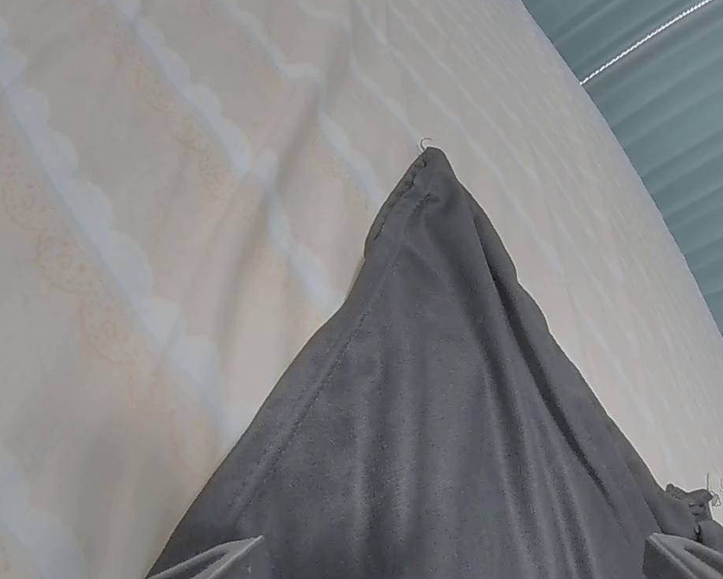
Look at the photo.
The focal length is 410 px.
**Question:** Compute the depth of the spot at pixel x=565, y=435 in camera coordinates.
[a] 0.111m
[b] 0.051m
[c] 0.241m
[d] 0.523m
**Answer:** [c]

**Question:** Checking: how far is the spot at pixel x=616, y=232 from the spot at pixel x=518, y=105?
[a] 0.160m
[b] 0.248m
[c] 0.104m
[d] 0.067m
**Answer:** [b]

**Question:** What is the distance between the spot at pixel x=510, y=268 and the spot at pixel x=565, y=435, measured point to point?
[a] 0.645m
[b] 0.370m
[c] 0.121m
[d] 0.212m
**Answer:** [c]

